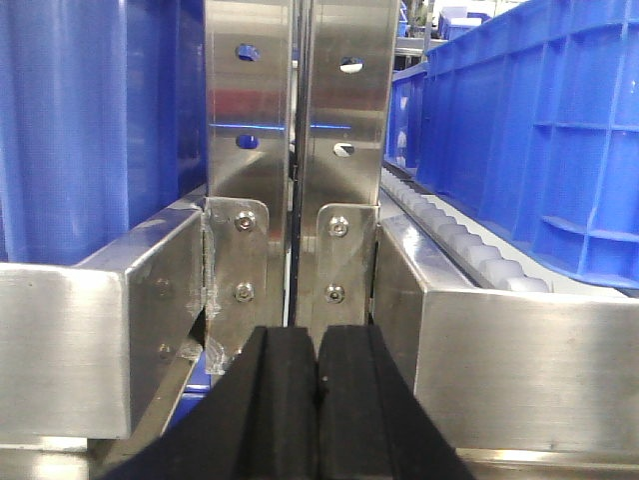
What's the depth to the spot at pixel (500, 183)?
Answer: roughly 35.1 cm
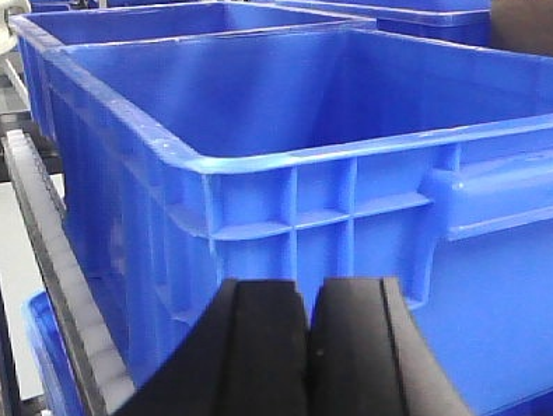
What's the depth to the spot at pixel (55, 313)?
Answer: roughly 53.4 cm
